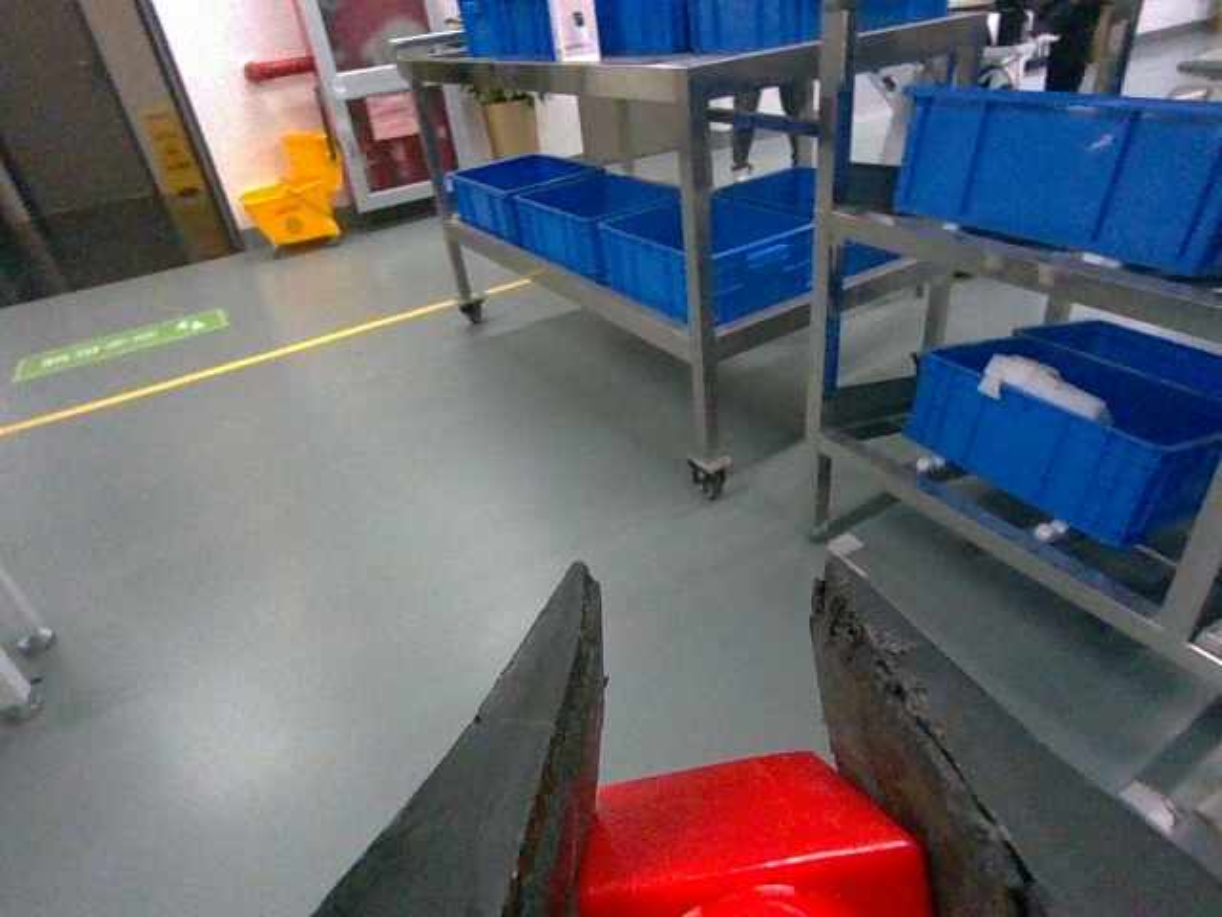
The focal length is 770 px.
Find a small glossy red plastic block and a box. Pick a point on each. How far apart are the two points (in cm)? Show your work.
Small glossy red plastic block: at (770, 835), depth ≈ 7.5 cm
Box: at (1110, 176), depth ≈ 92.0 cm
Difference in the image plane ≈ 70.1 cm
Depth difference = 92.0 − 7.5 = 84.5 cm
Straight-line distance = √(difference in the image plane² + depth difference²) = √(70.1² + 84.5²) = 109.8 cm
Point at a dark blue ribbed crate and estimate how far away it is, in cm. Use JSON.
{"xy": [1121, 478], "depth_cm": 109.7}
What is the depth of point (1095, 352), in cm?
154.8
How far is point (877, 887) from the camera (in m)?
0.071
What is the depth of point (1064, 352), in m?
1.409
